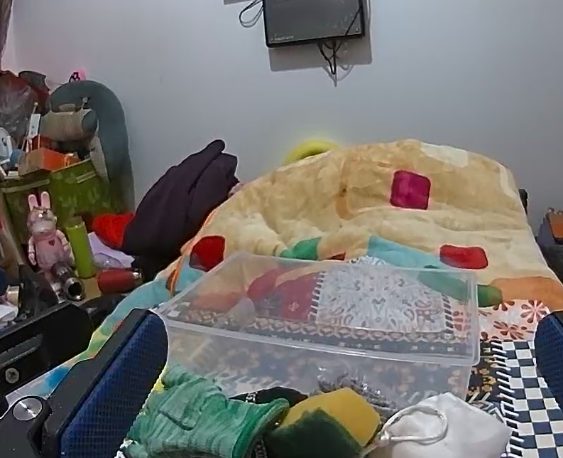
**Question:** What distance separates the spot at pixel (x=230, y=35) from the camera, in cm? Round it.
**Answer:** 170

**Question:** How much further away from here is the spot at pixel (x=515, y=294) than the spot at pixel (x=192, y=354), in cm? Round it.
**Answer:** 21

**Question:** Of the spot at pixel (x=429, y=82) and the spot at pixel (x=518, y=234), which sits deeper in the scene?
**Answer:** spot at pixel (x=429, y=82)

